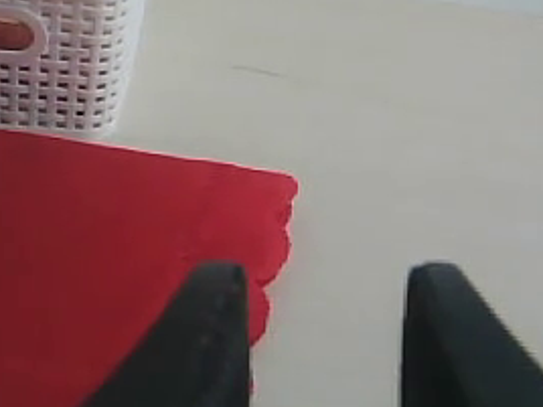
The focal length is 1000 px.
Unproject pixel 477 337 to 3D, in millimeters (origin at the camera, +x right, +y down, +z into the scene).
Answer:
(20, 13, 98)

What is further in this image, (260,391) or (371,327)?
(371,327)

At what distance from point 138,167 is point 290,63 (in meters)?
0.155

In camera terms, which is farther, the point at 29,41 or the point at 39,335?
the point at 29,41

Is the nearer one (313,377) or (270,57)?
(313,377)

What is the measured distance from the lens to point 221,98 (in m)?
0.548

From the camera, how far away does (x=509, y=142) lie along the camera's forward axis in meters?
0.546

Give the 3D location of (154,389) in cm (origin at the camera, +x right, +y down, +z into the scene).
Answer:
(-1.0, 1.6, 9.0)

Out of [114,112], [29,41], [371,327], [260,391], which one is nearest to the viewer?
[260,391]

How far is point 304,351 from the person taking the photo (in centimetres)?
40.2

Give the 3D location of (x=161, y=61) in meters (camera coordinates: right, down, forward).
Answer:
(-0.064, -0.081, 0.573)

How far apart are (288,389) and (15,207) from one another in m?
0.144

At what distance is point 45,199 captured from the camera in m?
0.445

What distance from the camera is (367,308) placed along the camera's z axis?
42.6 centimetres

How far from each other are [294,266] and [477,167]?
13.4 centimetres

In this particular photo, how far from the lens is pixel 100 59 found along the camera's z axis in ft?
1.547

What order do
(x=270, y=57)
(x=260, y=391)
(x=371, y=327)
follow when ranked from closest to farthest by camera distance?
(x=260, y=391)
(x=371, y=327)
(x=270, y=57)

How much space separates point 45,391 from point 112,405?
0.947ft

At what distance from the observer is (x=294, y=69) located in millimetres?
585

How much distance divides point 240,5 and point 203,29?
0.152 ft

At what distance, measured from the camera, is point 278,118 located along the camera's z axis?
53.7cm

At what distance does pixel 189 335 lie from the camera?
0.099 meters

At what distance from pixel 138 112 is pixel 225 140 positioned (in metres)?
0.050
